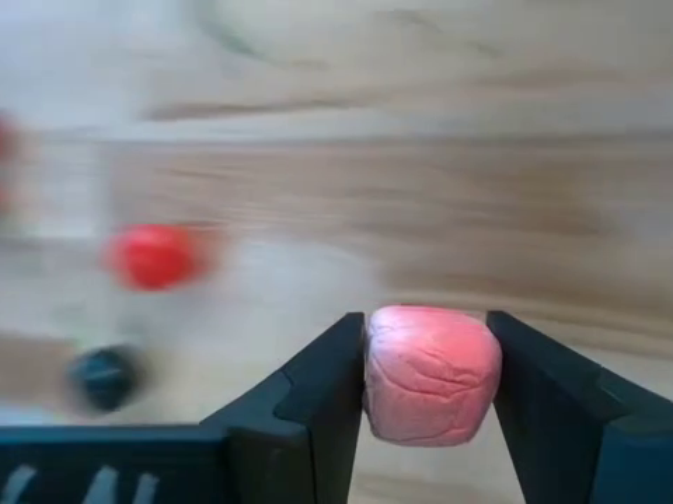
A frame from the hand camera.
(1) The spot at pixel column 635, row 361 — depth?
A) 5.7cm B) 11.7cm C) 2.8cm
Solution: B
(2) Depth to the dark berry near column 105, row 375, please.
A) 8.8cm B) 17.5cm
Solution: B
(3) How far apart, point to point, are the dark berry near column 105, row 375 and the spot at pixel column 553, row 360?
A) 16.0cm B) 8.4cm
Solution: A
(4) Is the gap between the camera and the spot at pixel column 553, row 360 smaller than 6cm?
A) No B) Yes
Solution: A
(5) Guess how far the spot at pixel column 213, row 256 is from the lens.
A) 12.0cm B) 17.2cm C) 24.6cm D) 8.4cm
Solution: B
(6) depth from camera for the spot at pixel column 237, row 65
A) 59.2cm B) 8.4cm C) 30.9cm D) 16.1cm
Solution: D
